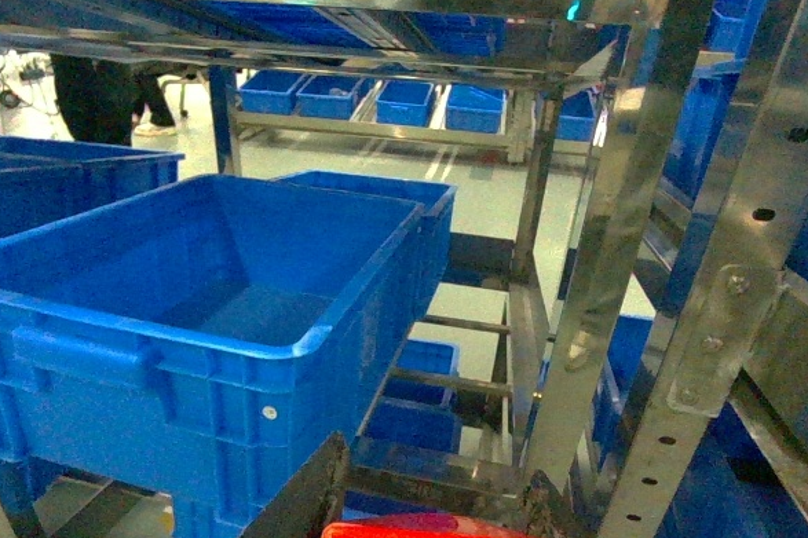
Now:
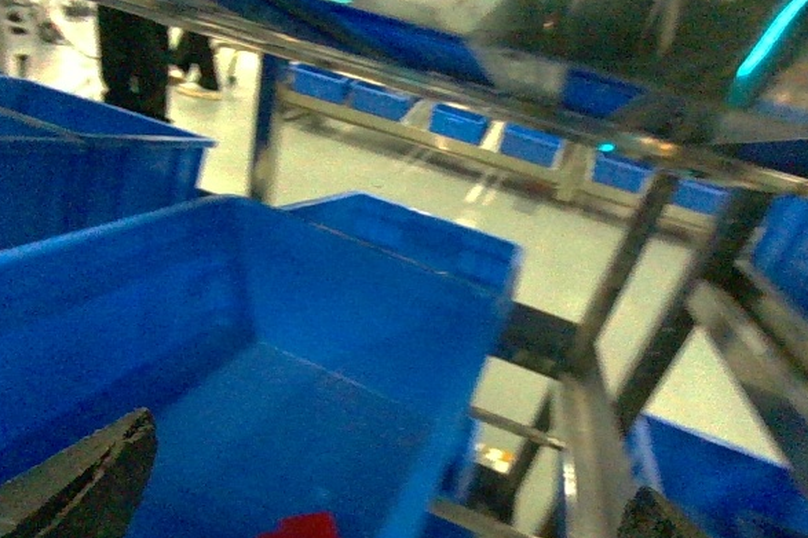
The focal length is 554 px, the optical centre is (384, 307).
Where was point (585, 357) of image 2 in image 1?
[526, 266]
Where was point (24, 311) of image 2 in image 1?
[85, 258]
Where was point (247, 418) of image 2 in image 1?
[253, 330]
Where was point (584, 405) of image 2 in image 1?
[526, 298]
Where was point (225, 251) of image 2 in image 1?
[211, 217]
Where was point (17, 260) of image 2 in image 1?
[76, 221]
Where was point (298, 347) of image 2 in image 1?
[282, 282]
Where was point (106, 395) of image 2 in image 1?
hidden
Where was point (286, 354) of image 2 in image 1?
[275, 289]
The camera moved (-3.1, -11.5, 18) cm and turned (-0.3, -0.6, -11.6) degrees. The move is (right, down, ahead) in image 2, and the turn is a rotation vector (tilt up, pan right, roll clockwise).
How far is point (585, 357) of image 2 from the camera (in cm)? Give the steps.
In image 1: (526, 266)
Lens distortion: small
Corrected for the turn = (526, 266) rotated by (0.3, 0.6, 11.6) degrees = (538, 293)
Parallax in y = 293 − 357 = -64 px
Pixels from centre = 293 − 307 = -14 px
Depth = (focal length × move down − pixels from centre × move ahead) ÷ parallax = (554 × (-11.5) − (-14) × 18) ÷ (-64) = (-6371 − (-252)) ÷ (-64) = -6119 ÷ (-64) = 95.6 cm
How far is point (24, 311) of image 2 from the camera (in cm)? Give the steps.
In image 1: (85, 258)
Lens distortion: small
Corrected for the turn = (85, 258) rotated by (0.3, 0.6, 11.6) degrees = (108, 197)
Parallax in y = 197 − 311 = -114 px
Pixels from centre = 197 − 307 = -110 px
Depth = (focal length × move down − pixels from centre × move ahead) ÷ parallax = (554 × (-11.5) − (-110) × 18) ÷ (-114) = (-6371 − (-1980)) ÷ (-114) = -4391 ÷ (-114) = 38.5 cm
